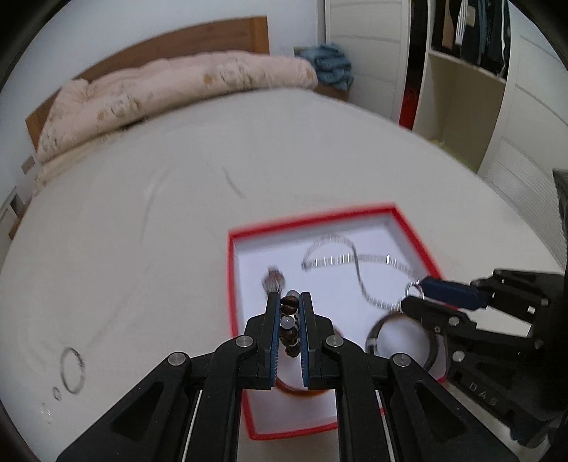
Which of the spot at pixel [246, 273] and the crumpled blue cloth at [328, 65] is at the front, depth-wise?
the spot at pixel [246, 273]

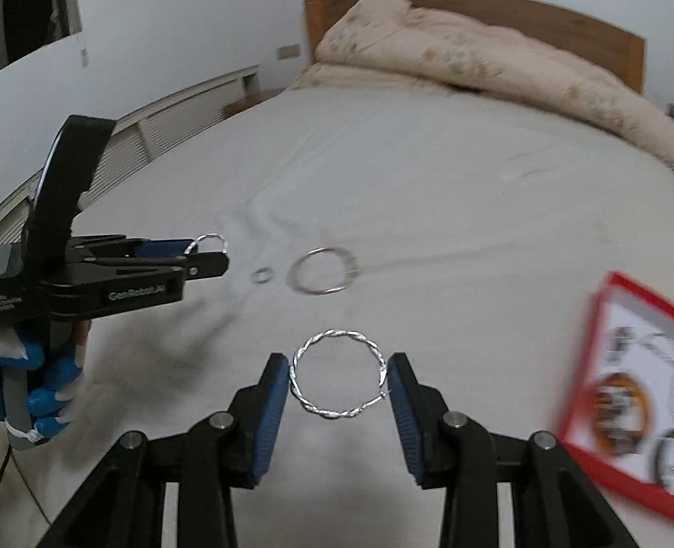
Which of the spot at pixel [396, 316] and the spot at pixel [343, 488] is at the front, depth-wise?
the spot at pixel [343, 488]

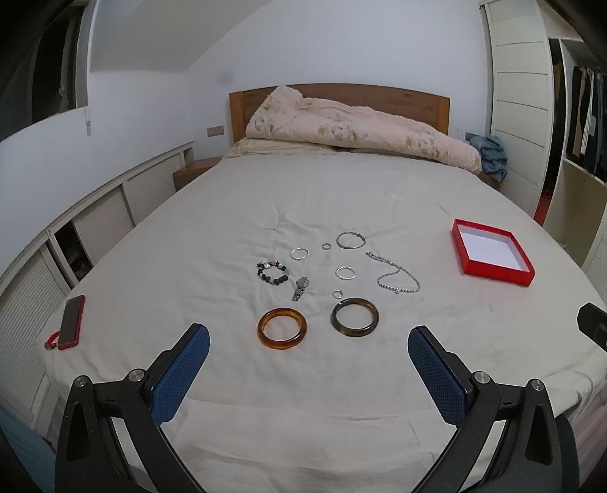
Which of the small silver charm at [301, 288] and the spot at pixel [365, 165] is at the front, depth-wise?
the small silver charm at [301, 288]

